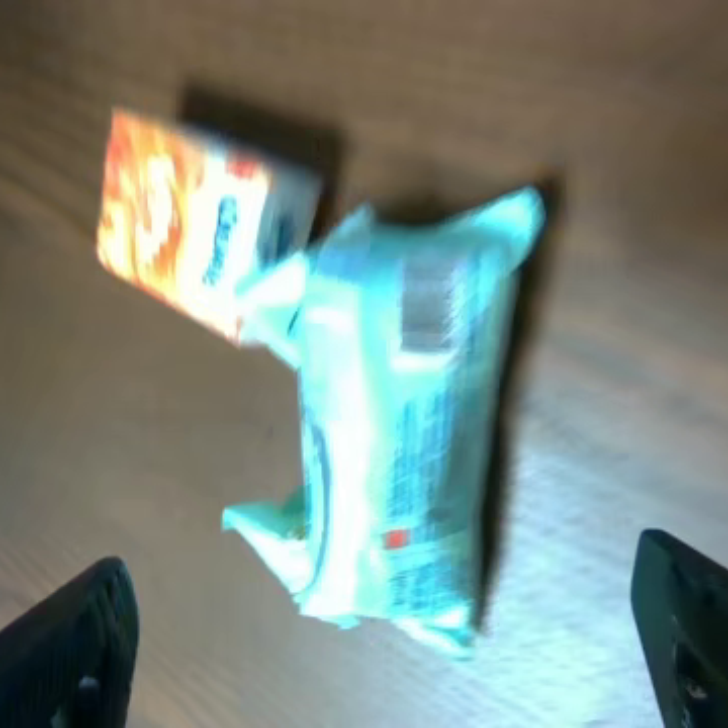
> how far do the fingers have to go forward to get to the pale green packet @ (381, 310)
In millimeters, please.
73 millimetres
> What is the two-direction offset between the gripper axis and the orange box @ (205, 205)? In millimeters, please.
left: 45 millimetres, up: 35 millimetres
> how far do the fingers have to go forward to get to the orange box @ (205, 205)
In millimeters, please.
113 millimetres
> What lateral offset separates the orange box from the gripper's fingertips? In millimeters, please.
left: 45 millimetres
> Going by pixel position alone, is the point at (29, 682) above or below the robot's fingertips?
below
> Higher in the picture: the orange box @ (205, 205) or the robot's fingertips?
the orange box @ (205, 205)
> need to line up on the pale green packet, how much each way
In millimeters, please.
right: 4 millimetres, up: 18 millimetres
